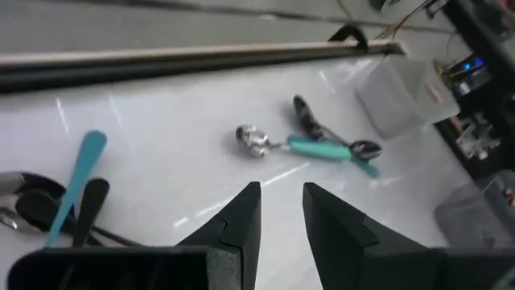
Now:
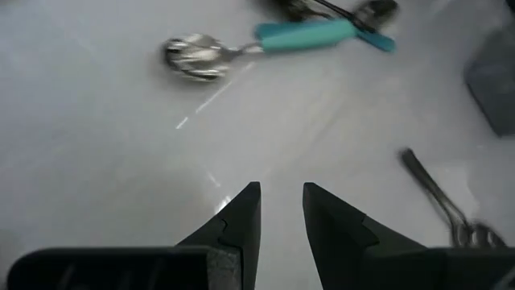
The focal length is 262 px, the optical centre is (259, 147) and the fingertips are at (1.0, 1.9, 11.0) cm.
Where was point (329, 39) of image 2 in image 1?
[334, 156]
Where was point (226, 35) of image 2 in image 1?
[271, 134]
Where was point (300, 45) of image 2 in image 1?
[314, 153]
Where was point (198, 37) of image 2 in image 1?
[255, 128]
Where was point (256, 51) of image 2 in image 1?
[286, 148]
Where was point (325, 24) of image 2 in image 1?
[332, 146]
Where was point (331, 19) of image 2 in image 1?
[337, 145]
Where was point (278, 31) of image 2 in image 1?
[302, 141]
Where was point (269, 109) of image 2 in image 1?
[288, 187]
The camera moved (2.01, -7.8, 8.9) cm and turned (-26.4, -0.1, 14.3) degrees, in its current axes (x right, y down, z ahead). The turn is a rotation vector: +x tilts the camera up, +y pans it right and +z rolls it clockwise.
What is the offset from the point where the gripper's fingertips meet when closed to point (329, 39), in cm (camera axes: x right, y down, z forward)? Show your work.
Same point in image 1: (334, 156)
Lens distortion: small
Without the rotation = (334, 156) rotated by (26.4, 0.1, -14.3) degrees = (327, 7)
Parallax in y = 7 − 39 = -32 px
Pixels from centre = 7 − 147 = -140 px
Depth = (focal length × move down − pixels from centre × move ahead) / parallax = (262 × (-7.8) − (-140) × 8.9) / (-32) = (-2043.6 − (-1246)) / (-32) = -797.6 / (-32) = 24.9 cm
Right of the camera = (x − centre x) × depth / focal length = (329 − 259) × 24.9 / 262 = 6.7 cm
Down from the camera = (y − centre y) × depth / focal length = (39 − 147) × 24.9 / 262 = -10.3 cm
From the fingertips = (right, down, depth) − fingertips = (6.7, -10.3, 24.9) − (1.0, 1.9, 11.0) = (5.7, -12.2, 13.9) cm
Between the fingers? no
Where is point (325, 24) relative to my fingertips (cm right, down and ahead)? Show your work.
Same point in image 1: (332, 146)
Lens distortion: small
Without the rotation = (332, 146) rotated by (26.4, 0.1, -14.3) degrees = (323, -5)
Parallax in y = -5 − 24 = -29 px
Pixels from centre = -5 − 147 = -152 px
Depth = (focal length × move down − pixels from centre × move ahead) / parallax = (262 × (-7.8) − (-152) × 8.9) / (-29) = (-2043.6 − (-1352.8)) / (-29) = -690.8 / (-29) = 23.8 cm
Right of the camera = (x − centre x) × depth / focal length = (325 − 259) × 23.8 / 262 = 6.0 cm
Down from the camera = (y − centre y) × depth / focal length = (24 − 147) × 23.8 / 262 = -11.2 cm
From the fingertips = (right, down, depth) − fingertips = (6.0, -11.2, 23.8) − (1.0, 1.9, 11.0) = (5.0, -13.1, 12.8) cm
Between the fingers? no
